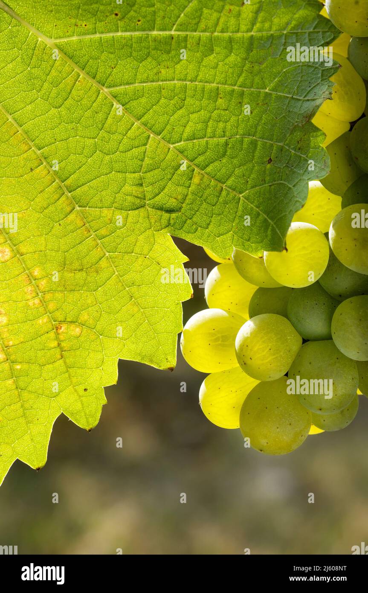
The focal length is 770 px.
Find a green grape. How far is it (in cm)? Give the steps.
Pixel: (273, 419)
Opposite edges: (258, 385), (289, 452)
Size in pixels = sqrt((289 - 258)^2 + (452 - 385)^2) = 74 px
True size: about 1.5 cm
Depth = focal length * true size / size in pixels = 770 * 1.5 / 74 = 15.6 cm
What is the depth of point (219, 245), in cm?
14.3
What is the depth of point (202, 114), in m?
0.139
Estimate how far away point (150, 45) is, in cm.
13.5
